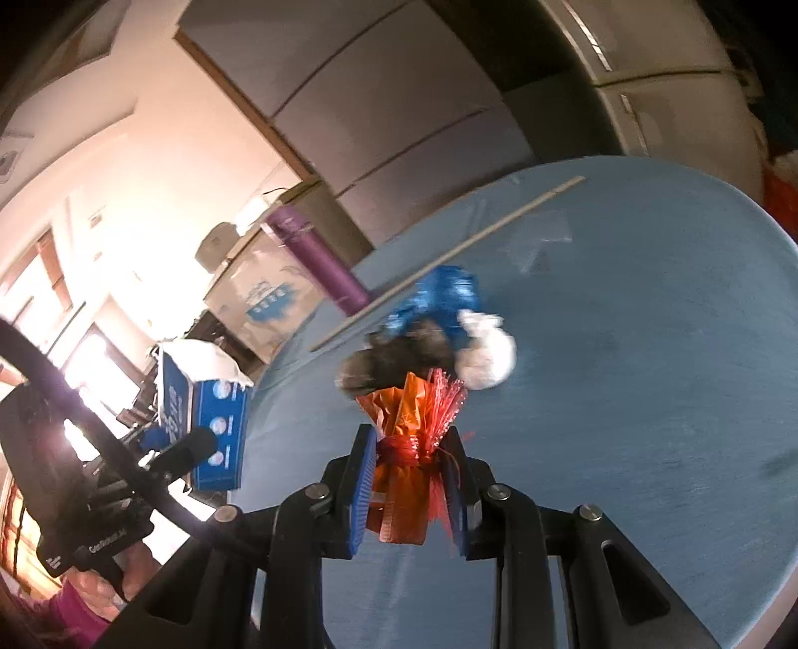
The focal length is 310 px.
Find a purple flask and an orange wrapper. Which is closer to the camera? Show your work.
Purple flask: pixel (287, 221), depth ≈ 43.9 cm
Orange wrapper: pixel (411, 418), depth ≈ 12.4 cm
Compare the depths: 12.4 < 43.9
Answer: orange wrapper
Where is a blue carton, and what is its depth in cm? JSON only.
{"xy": [212, 404], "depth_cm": 15.8}
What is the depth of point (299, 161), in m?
1.443
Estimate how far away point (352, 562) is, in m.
0.208
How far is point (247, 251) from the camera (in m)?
1.204
